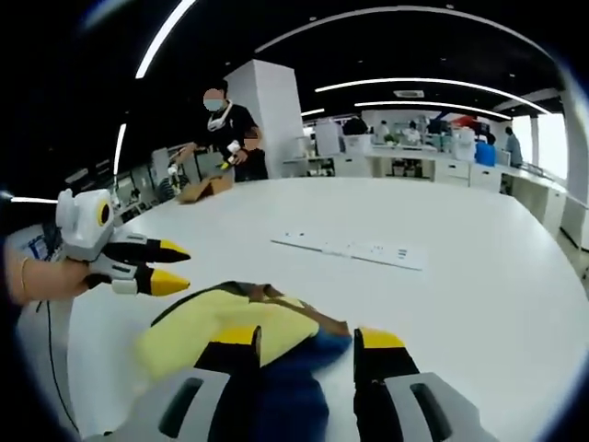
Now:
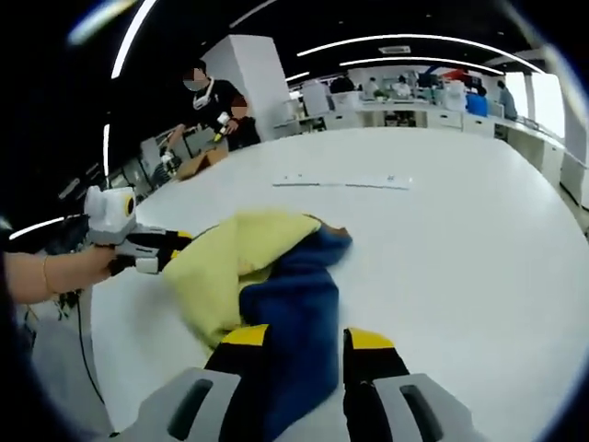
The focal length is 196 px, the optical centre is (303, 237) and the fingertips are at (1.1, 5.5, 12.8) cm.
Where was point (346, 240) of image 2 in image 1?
[346, 342]
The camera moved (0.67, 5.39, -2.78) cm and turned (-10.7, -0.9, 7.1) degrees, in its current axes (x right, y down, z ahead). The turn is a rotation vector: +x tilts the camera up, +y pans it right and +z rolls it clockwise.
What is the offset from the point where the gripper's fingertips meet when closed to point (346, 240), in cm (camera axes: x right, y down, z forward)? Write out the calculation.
In image 1: (346, 342)
Lens distortion: too large to triangulate
Depth by eye ≈ 20.6 cm
Right of the camera = (x - centre x) · depth / focal length = (346 - 303) · 20.6 / 196 = 4.5 cm
Down from the camera = (y - centre y) · depth / focal length = (240 - 237) · 20.6 / 196 = 0.3 cm
Offset = (right, down, depth) - fingertips = (4.5, 0.3, 20.6) - (1.1, 5.5, 12.8) = (3.4, -5.2, 7.8) cm
If I closed now, would that point be between the fingertips? no
